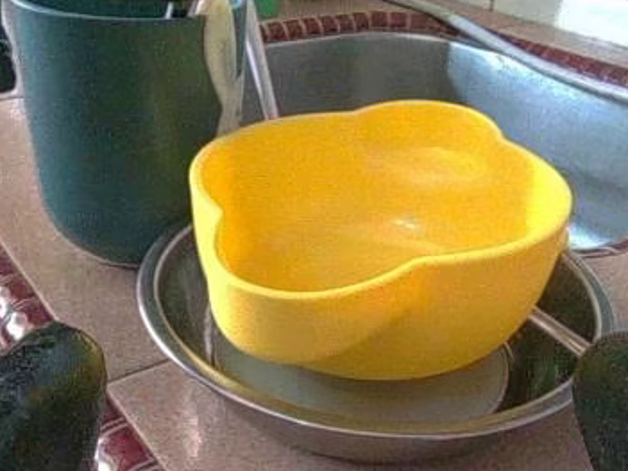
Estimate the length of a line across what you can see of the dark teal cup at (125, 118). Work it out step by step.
Real span ≈ 7.0 cm
Opposite edges: (30, 137), (218, 101)
Apparent span = √((218 − 30)² + (137 − 101)²) = 191 px
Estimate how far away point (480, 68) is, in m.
0.63
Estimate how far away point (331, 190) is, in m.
0.25
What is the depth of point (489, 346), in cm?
18.7
